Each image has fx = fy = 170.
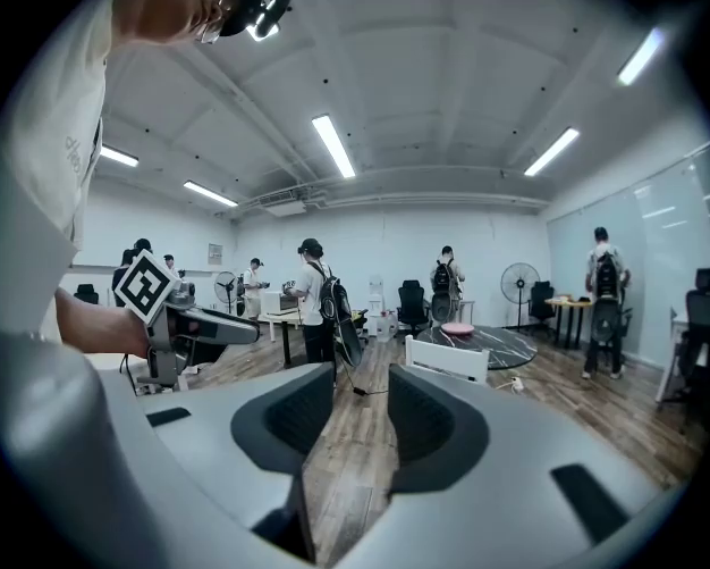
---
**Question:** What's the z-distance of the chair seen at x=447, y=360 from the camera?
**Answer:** 60 cm

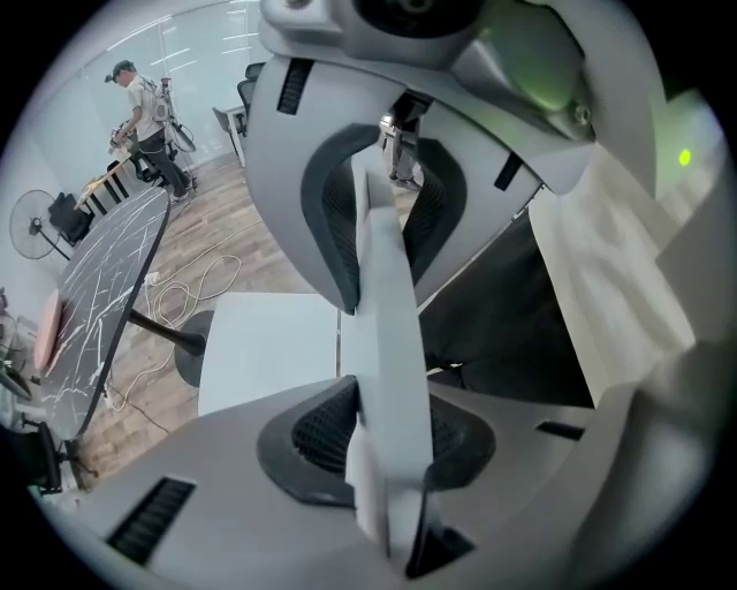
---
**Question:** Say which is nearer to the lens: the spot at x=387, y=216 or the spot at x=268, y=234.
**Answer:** the spot at x=387, y=216

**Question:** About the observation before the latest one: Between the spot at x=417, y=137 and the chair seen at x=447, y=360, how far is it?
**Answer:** 362 cm

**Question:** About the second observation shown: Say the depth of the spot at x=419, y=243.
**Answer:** 9 cm

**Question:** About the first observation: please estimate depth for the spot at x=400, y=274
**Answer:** 346 cm

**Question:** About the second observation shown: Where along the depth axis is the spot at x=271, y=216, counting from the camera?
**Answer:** 9 cm

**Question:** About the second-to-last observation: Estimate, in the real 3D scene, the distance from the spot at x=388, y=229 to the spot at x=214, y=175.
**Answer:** 401 cm

